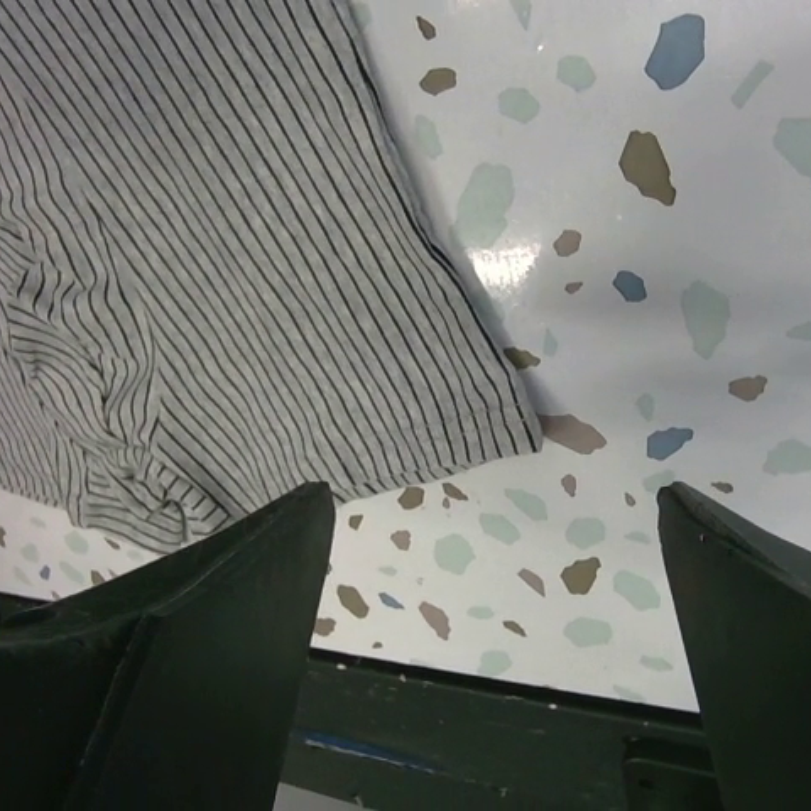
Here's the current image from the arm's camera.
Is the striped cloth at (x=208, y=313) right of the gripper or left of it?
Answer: left
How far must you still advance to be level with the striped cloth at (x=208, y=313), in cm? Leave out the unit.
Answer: 10.0
